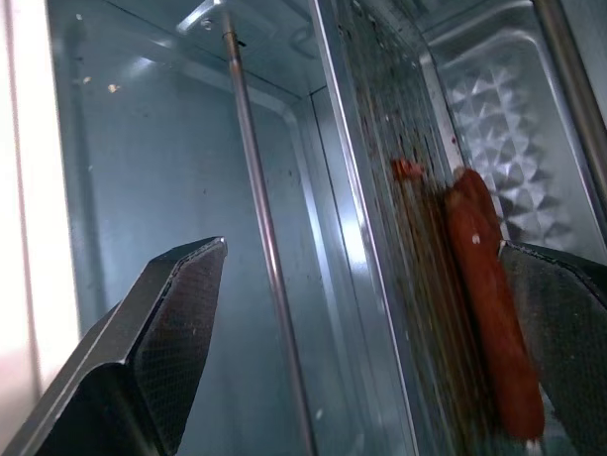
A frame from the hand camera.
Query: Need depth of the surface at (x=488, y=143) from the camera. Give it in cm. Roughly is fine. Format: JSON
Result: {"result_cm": 23}
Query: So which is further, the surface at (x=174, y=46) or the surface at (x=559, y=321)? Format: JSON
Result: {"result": "surface at (x=174, y=46)"}
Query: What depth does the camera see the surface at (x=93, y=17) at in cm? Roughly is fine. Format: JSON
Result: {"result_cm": 16}
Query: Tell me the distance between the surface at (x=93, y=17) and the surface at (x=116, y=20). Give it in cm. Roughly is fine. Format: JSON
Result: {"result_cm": 1}
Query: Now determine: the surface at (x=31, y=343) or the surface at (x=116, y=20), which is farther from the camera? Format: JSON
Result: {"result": "surface at (x=116, y=20)"}
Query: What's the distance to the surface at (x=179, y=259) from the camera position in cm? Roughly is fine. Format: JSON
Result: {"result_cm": 8}
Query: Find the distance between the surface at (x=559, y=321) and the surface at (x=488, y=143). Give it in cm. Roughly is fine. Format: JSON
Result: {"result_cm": 18}
